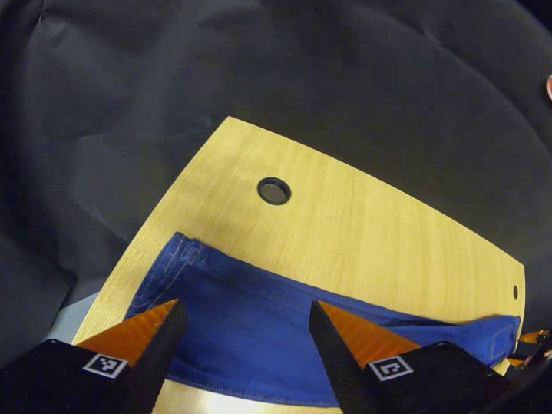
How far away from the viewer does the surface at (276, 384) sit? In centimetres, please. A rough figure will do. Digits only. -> 22
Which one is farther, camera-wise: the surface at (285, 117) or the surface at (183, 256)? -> surface at (285, 117)
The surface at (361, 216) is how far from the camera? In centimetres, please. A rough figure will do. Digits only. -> 40
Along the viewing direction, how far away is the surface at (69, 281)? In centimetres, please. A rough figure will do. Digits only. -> 62
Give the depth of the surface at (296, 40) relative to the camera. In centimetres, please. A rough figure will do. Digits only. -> 26
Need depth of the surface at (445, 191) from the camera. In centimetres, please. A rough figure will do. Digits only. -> 42
